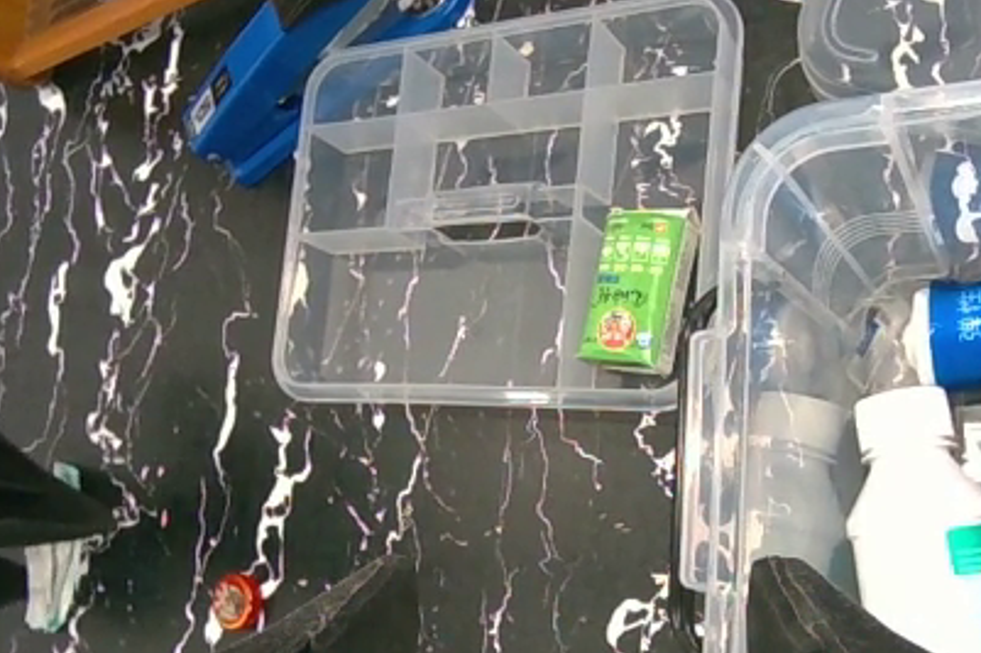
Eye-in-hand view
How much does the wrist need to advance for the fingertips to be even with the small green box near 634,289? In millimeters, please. approx. 188 millimeters
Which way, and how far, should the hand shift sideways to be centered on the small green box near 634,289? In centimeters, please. right by 1.2 centimeters
